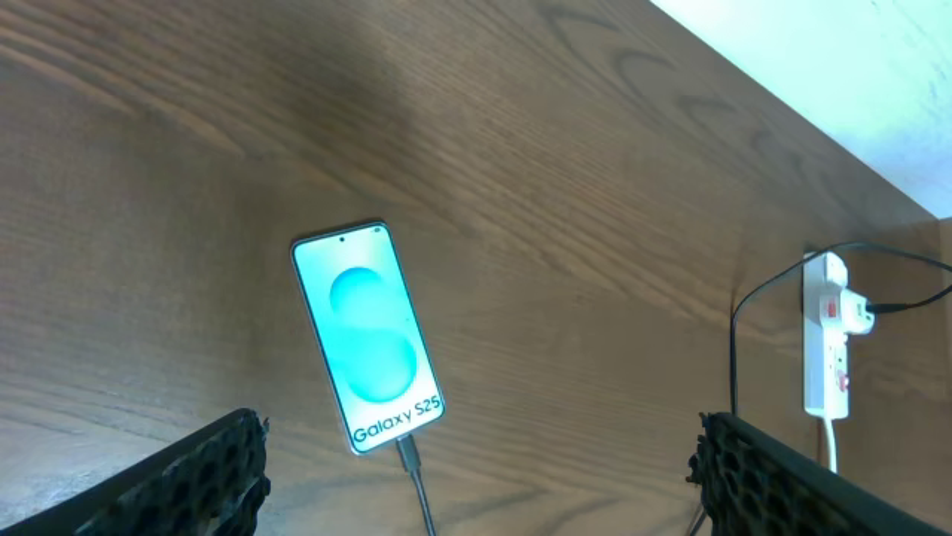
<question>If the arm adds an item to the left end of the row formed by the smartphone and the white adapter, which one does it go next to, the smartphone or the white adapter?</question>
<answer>the smartphone</answer>
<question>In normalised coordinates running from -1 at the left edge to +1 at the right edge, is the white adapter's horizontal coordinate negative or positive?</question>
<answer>positive</answer>
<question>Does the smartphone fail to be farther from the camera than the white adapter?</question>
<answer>yes</answer>
